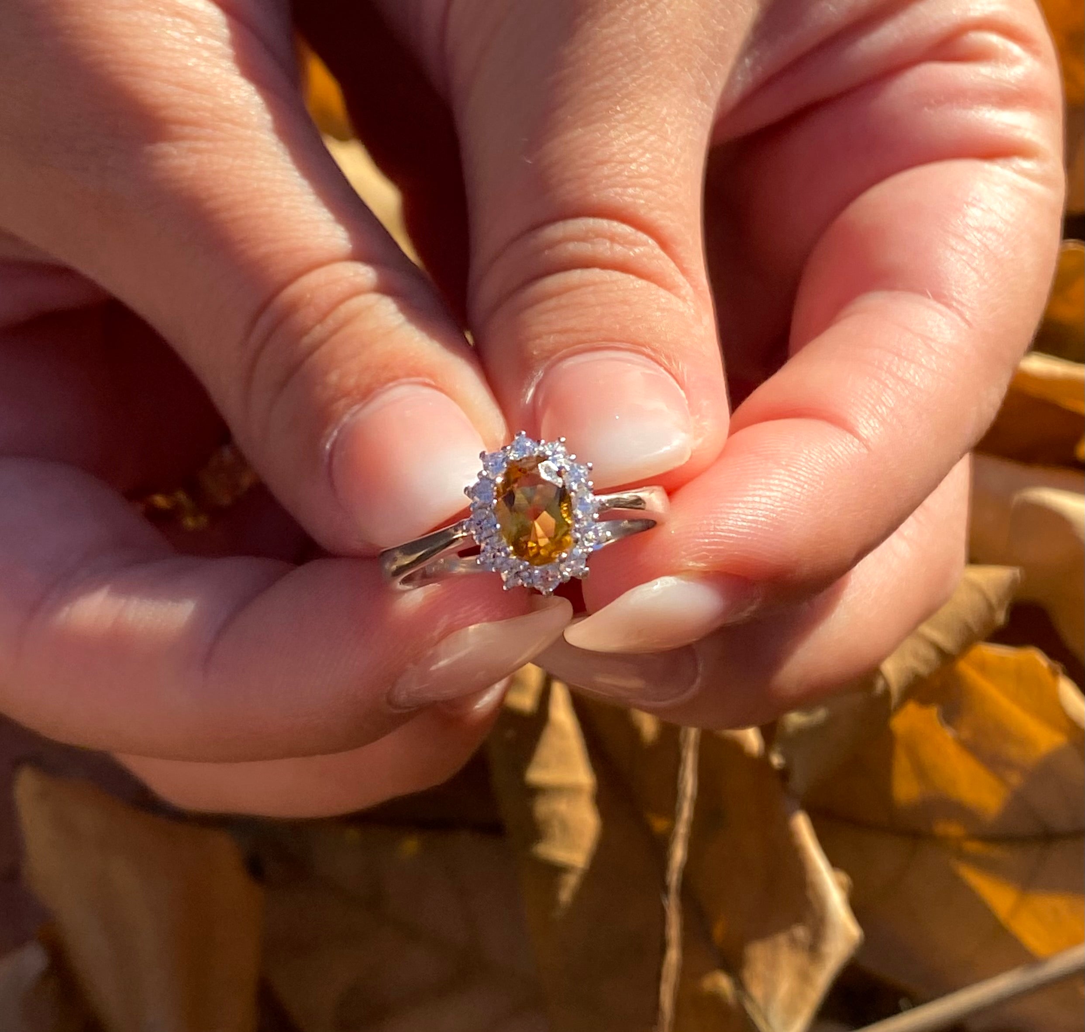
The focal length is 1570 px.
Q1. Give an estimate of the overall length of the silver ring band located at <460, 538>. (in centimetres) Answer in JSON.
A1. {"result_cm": 2}

